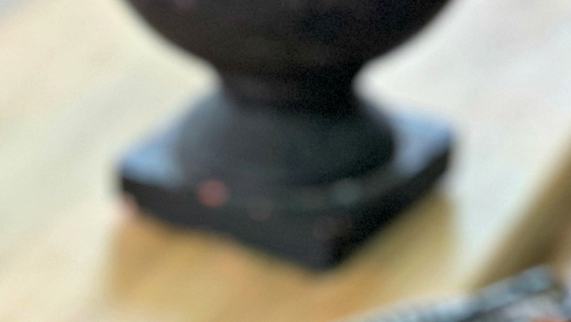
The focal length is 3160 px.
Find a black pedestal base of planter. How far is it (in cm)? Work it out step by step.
Pixel: (286, 203)
Endpoints: (131, 196), (434, 182)
Size in the image = sqrt((434 - 131)^2 + (196 - 182)^2) = 303 px
Physical size: about 8.1 cm
Distance = focal length * physical size / size in the image = 3160 * 8.1 / 303 = 84.5 cm
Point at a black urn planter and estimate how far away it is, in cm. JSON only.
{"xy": [288, 42], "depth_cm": 78.8}
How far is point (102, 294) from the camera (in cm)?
82.7
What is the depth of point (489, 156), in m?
0.878
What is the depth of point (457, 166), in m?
0.874
